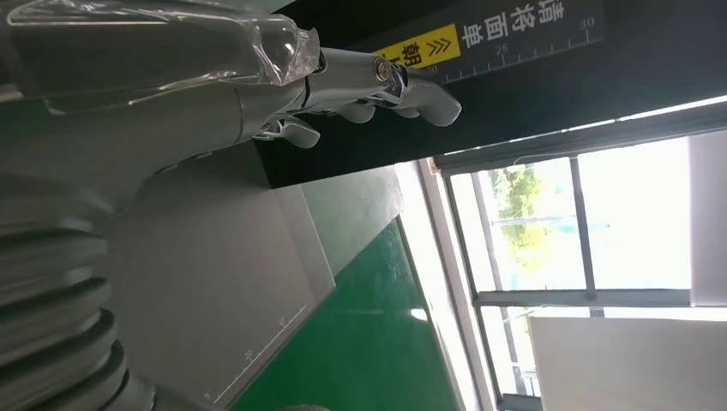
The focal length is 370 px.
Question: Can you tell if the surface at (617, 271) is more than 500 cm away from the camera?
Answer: No

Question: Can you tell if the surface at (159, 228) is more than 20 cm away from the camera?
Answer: Yes

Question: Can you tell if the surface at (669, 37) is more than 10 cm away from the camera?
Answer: Yes

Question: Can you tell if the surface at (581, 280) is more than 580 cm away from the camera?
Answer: No

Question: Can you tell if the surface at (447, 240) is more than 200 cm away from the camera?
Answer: Yes

